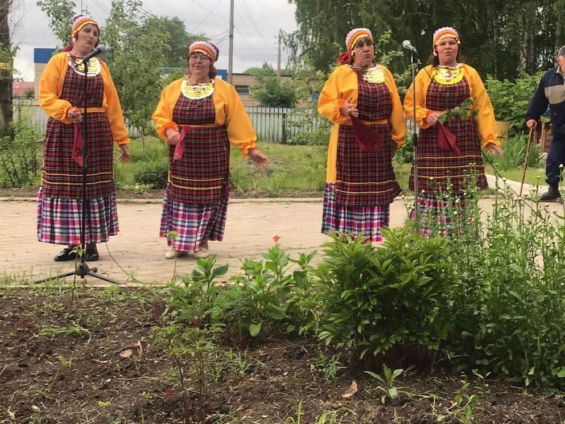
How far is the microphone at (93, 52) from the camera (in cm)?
399.8
